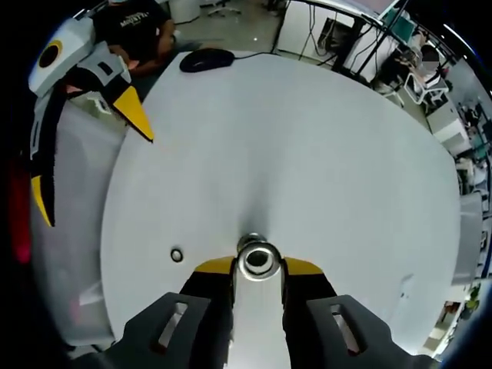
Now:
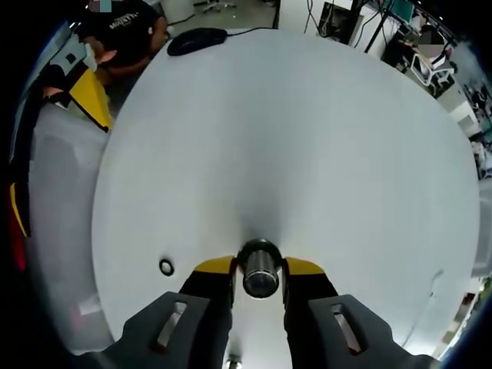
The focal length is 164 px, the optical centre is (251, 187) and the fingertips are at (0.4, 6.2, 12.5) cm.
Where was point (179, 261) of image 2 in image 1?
[186, 251]
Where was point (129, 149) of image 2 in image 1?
[144, 155]
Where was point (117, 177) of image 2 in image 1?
[131, 178]
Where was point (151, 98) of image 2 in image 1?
[164, 112]
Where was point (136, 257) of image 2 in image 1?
[147, 248]
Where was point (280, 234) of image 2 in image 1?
[273, 234]
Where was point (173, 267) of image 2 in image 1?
[183, 255]
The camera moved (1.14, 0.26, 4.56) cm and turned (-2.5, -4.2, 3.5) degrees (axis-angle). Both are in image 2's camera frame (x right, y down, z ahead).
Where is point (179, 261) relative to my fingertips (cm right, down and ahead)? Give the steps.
Same point in image 1: (186, 251)
Lens distortion: too large to triangulate
Depth ≈ 13.7 cm
Right of the camera ≈ -7.1 cm
Down from the camera ≈ 7.3 cm
Offset = (right, down, depth) − fingertips = (-7.1, 7.3, 13.7) − (0.4, 6.2, 12.5) = (-7.5, 1.1, 1.2) cm
Would closing now pinch that exact spot? no
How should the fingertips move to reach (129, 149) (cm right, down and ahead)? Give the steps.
Same point in image 1: (144, 155)
Lens distortion: too large to triangulate
Depth ≈ 16.4 cm
Right of the camera ≈ -15.8 cm
Down from the camera ≈ -4.9 cm
Offset = (right, down, depth) − fingertips = (-15.8, -4.9, 16.4) − (0.4, 6.2, 12.5) = (-16.2, -11.1, 3.9) cm
Would closing now pinch that exact spot? no
